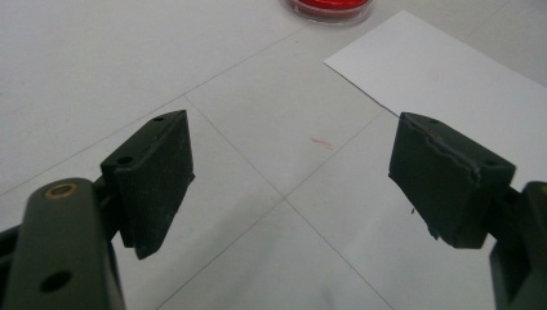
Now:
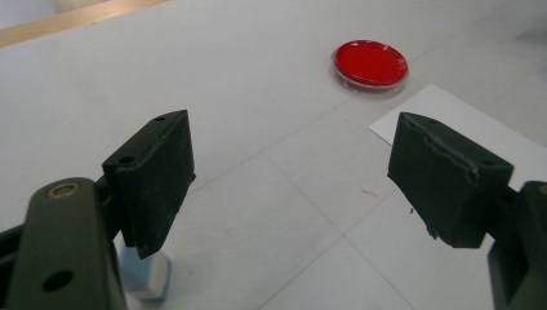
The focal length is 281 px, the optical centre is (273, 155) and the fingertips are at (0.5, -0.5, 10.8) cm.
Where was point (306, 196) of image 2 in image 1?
[237, 150]
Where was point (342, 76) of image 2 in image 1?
[293, 0]
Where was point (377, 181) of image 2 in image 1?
[332, 127]
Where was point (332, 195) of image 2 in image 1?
[272, 147]
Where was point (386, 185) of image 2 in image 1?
[344, 132]
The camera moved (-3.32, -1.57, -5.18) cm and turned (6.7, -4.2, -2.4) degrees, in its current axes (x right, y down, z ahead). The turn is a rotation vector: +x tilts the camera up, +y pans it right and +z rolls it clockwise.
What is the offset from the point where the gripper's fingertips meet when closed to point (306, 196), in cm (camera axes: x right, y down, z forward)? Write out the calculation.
Same point in image 1: (237, 150)
Lens distortion: small
With the camera's turn undone = (237, 150) rotated by (-6.7, 4.2, 2.4) degrees = (257, 182)
Parallax in x = 257 - 306 = -49 px
Pixels from centre = 257 - 273 = -16 px
Depth = (focal length * move right - pixels from centre * move ahead) / parallax = (281 * (-3.32) - (-16) * (-5.18)) / (-49) = (-932.92 - 82.88) / (-49) = -1015.8 / (-49) = 20.7 cm
Right of the camera = (x - centre x) * depth / focal length = (306 - 273) * 20.7 / 281 = 2.4 cm
Down from the camera = (y - centre y) * depth / focal length = (196 - 155) * 20.7 / 281 = 3.0 cm
From the fingertips = (right, down, depth) - fingertips = (2.4, 3.0, 20.7) - (0.5, -0.5, 10.8) = (1.9, 3.5, 9.9) cm
Would closing now pinch that exact spot? no
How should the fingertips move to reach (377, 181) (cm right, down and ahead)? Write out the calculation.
Same point in image 1: (332, 127)
Lens distortion: small
With the camera's turn undone = (332, 127) rotated by (-6.7, 4.2, 2.4) degrees = (354, 163)
Parallax in x = 354 - 377 = -23 px
Pixels from centre = 354 - 273 = 81 px
Depth = (focal length * move right - pixels from centre * move ahead) / parallax = (281 * (-3.32) - 81 * (-5.18)) / (-23) = (-932.92 - (-419.58)) / (-23) = -513.34 / (-23) = 22.3 cm
Right of the camera = (x - centre x) * depth / focal length = (377 - 273) * 22.3 / 281 = 8.3 cm
Down from the camera = (y - centre y) * depth / focal length = (181 - 155) * 22.3 / 281 = 2.1 cm
From the fingertips = (right, down, depth) - fingertips = (8.3, 2.1, 22.3) - (0.5, -0.5, 10.8) = (7.8, 2.6, 11.5) cm
Would closing now pinch that exact spot? no
